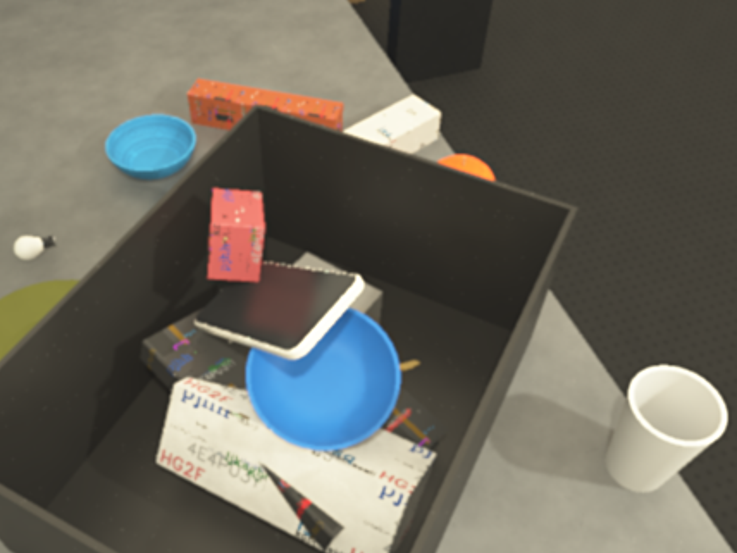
Do you think the cup near (x=670, y=414) or the box near (x=331, y=479) is closer to the camera?
[A] the box
[B] the cup
-> [A] the box
Do you think the point at (x=138, y=40) or the point at (x=154, y=357) is closer to the camera?
[A] the point at (x=154, y=357)
[B] the point at (x=138, y=40)
-> [A] the point at (x=154, y=357)
Do you think the point at (x=214, y=503) or the point at (x=111, y=140) is closer to the camera?
[A] the point at (x=214, y=503)
[B] the point at (x=111, y=140)
-> [A] the point at (x=214, y=503)
Do you think the point at (x=524, y=54) or the point at (x=422, y=147) is closer to the camera?
[A] the point at (x=524, y=54)
[B] the point at (x=422, y=147)
-> [B] the point at (x=422, y=147)
Where along the depth axis is the point at (x=391, y=545), counting from the camera?
[A] 1024 mm
[B] 510 mm
-> [B] 510 mm
